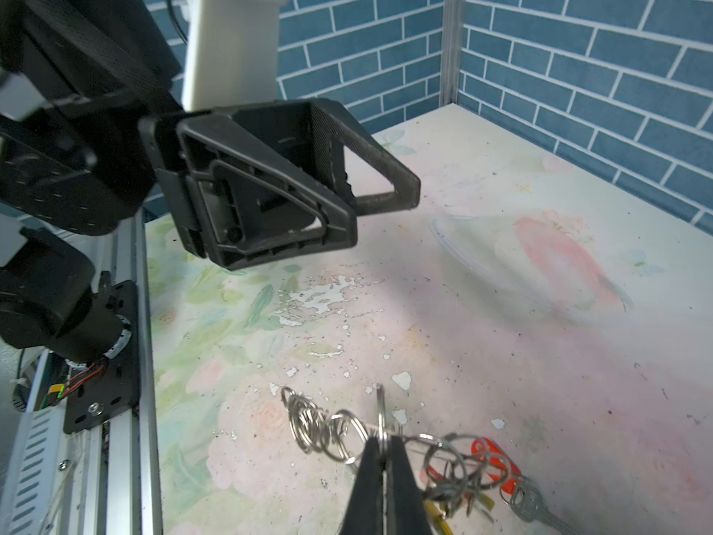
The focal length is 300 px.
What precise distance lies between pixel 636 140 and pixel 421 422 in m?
0.519

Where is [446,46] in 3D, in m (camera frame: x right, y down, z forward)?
(0.207, -0.469, 0.689)

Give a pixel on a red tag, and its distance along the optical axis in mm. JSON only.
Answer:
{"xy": [493, 462], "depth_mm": 256}

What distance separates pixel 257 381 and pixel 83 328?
0.641 feet

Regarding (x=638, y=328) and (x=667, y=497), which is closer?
(x=667, y=497)

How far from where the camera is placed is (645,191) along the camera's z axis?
1.487 ft

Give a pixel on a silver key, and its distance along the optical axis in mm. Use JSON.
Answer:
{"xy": [534, 505], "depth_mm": 232}

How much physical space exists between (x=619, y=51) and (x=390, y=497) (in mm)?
625

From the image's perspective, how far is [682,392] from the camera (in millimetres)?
264

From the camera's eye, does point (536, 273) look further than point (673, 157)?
No

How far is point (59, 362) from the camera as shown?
15.95 inches

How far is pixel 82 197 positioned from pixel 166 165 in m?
0.098

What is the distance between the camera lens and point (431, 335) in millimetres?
347

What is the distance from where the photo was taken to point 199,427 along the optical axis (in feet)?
1.067

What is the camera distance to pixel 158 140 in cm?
12.9

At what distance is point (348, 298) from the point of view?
1.316ft

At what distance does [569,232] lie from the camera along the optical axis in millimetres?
413

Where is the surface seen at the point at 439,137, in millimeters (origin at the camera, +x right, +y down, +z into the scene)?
(176, -253, 629)
